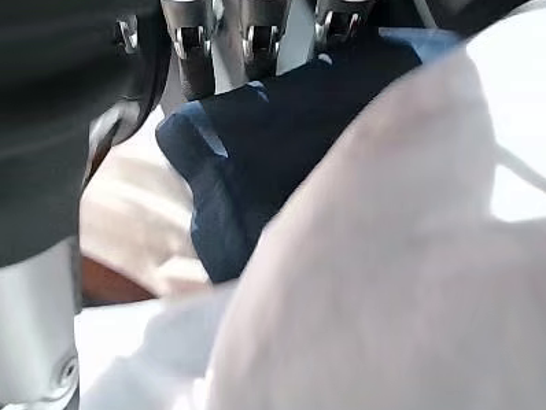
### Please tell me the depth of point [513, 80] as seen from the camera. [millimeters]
About 134 mm.

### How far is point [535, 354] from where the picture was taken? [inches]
That's 4.4 in.

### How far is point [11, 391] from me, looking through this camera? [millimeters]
Somewhere near 78 mm.

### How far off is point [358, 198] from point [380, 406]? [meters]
Somewhere around 0.051 m.

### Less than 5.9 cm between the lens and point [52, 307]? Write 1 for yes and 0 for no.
0

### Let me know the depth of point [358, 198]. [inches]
Roughly 4.8 in from the viewpoint.

